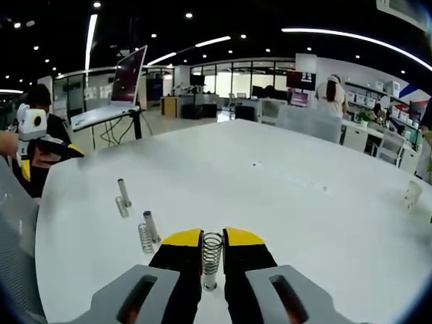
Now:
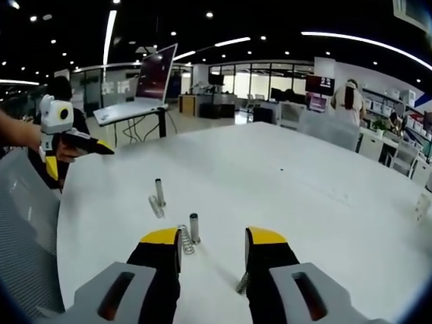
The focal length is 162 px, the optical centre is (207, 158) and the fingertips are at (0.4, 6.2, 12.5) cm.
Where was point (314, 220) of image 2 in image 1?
[291, 216]
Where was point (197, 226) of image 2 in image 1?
[154, 224]
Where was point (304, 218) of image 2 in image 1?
[280, 215]
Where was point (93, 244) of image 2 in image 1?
[67, 245]
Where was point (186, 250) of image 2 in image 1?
[145, 249]
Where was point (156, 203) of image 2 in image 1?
[122, 203]
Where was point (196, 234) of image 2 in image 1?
[154, 233]
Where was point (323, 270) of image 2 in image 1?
[303, 273]
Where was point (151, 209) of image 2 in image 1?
[117, 210]
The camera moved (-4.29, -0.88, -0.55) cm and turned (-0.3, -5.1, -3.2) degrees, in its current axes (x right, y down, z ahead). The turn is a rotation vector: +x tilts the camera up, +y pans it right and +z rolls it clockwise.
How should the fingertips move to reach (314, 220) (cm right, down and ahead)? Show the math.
Match in image 1: (291, 216)
Lens distortion: too large to triangulate
Estimated depth ≈ 25.6 cm
Right of the camera ≈ 21.7 cm
Down from the camera ≈ 12.5 cm
Offset = (right, down, depth) − fingertips = (21.7, 12.5, 25.6) − (0.4, 6.2, 12.5) = (21.3, 6.3, 13.1) cm
If I closed now, would that point be between the fingertips? no
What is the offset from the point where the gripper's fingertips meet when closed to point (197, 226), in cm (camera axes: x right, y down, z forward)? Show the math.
Match in image 1: (154, 224)
Lens distortion: too large to triangulate
Estimated depth ≈ 21.3 cm
Right of the camera ≈ -1.4 cm
Down from the camera ≈ 9.6 cm
Offset = (right, down, depth) − fingertips = (-1.4, 9.6, 21.3) − (0.4, 6.2, 12.5) = (-1.8, 3.4, 8.8) cm
If I closed now, would that point be between the fingertips? no
